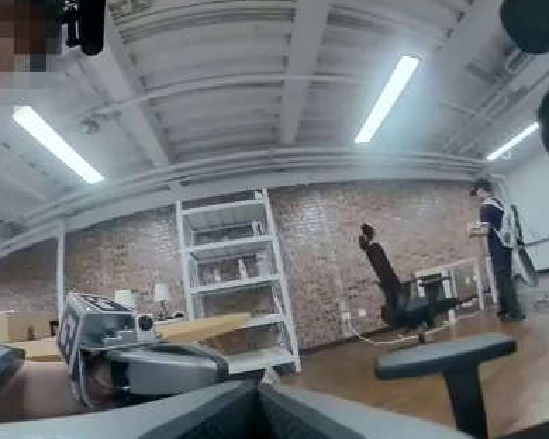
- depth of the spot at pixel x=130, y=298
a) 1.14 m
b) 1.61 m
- b
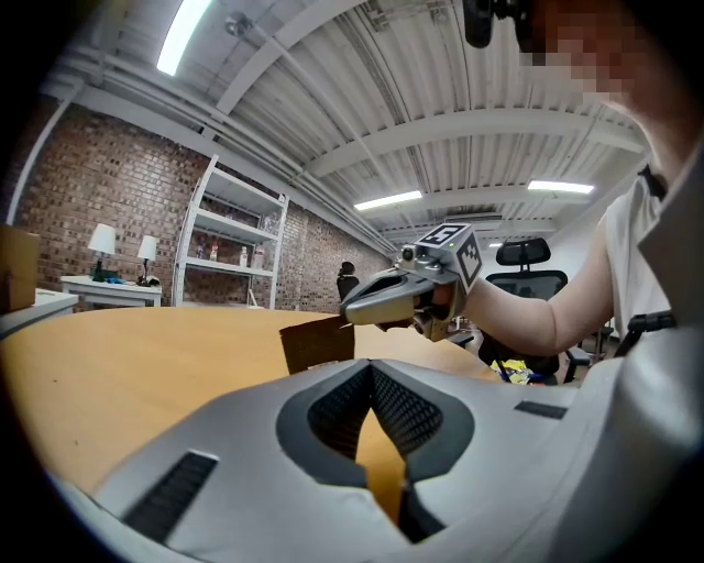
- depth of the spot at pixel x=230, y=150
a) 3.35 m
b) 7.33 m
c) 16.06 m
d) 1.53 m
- d
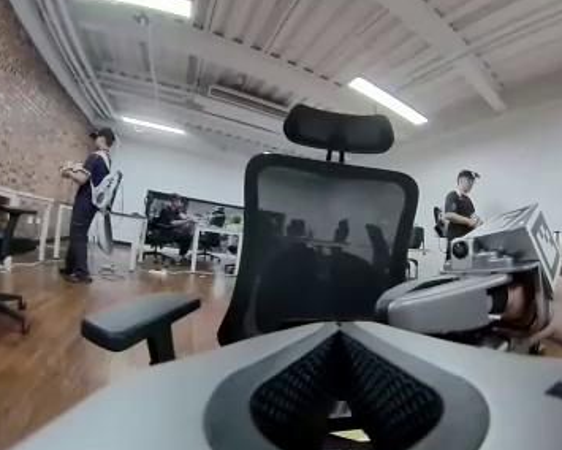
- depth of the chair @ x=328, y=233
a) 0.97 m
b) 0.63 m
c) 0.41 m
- b
